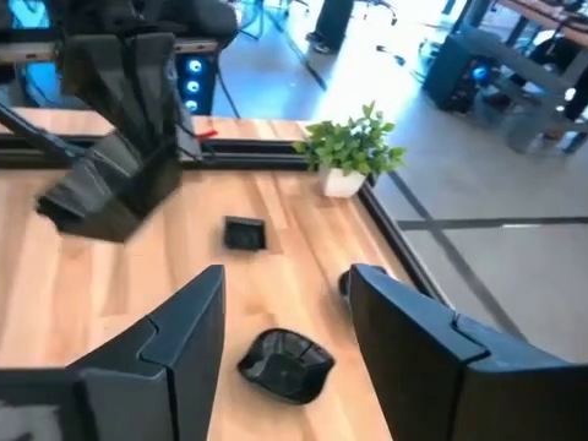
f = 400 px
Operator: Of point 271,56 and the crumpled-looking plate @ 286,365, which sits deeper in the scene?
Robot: point 271,56
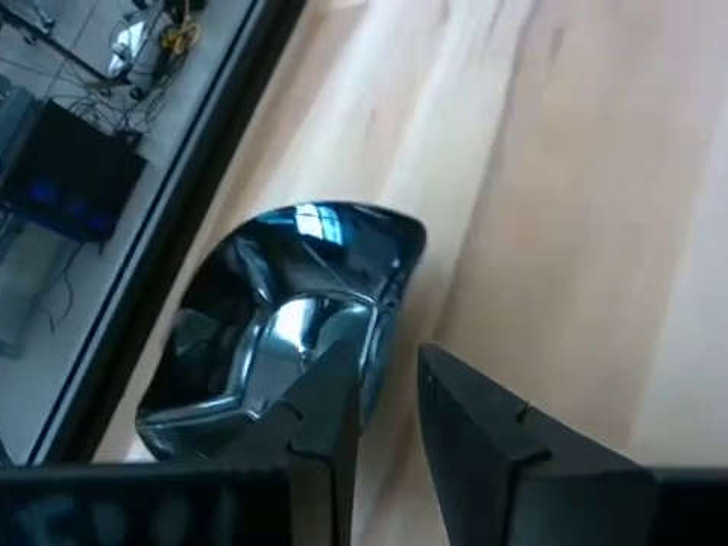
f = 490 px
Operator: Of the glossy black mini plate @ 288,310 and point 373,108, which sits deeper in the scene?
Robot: point 373,108
